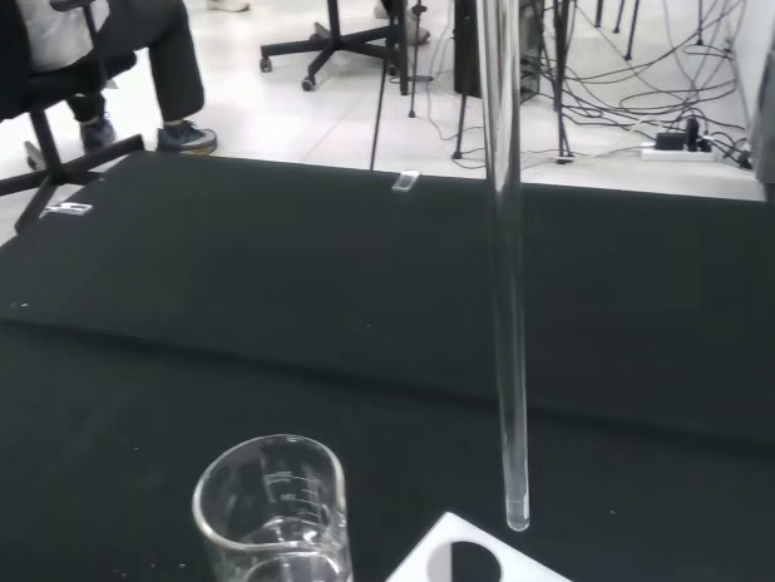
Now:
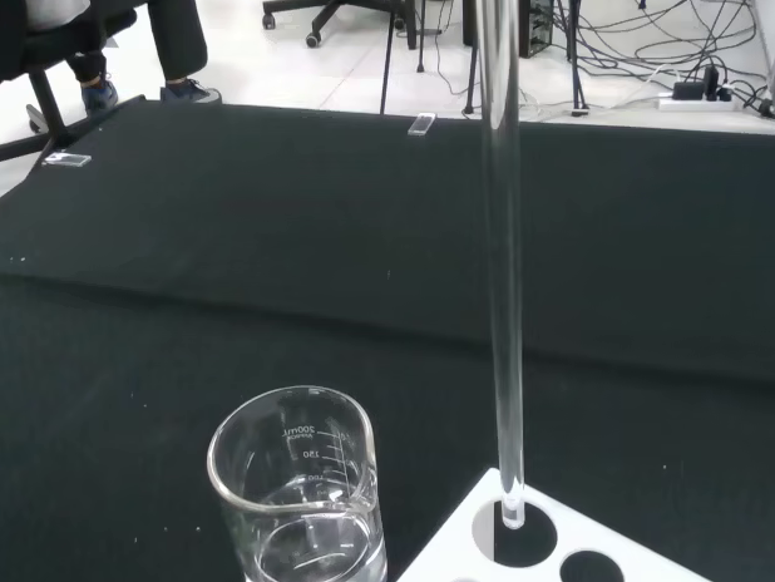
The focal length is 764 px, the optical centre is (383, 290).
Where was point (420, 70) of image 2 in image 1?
[412, 116]
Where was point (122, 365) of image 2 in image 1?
[116, 409]
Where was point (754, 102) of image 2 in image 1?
[733, 153]
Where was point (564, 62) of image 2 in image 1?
[551, 110]
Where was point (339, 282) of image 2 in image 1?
[321, 332]
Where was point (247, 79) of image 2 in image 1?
[244, 121]
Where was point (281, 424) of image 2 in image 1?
[261, 469]
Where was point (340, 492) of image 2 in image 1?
[314, 532]
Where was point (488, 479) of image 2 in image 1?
[445, 522]
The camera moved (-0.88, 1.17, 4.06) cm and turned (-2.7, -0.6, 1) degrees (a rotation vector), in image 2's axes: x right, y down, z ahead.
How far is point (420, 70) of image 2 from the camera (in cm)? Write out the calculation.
Match in image 1: (412, 116)
Lens distortion: small
Without the rotation = (412, 116) rotated by (2.7, 0.6, -1) degrees = (417, 77)
Shift in y = 77 - 70 = 7 px, too small to triangulate
Estimated depth ≈ 274.0 cm
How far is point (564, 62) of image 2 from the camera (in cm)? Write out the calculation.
Match in image 1: (551, 110)
Lens distortion: small
Without the rotation = (551, 110) rotated by (2.7, 0.6, -1) degrees = (558, 68)
Shift in x = 558 - 564 = -6 px, too small to triangulate
Estimated depth ≈ 276.5 cm
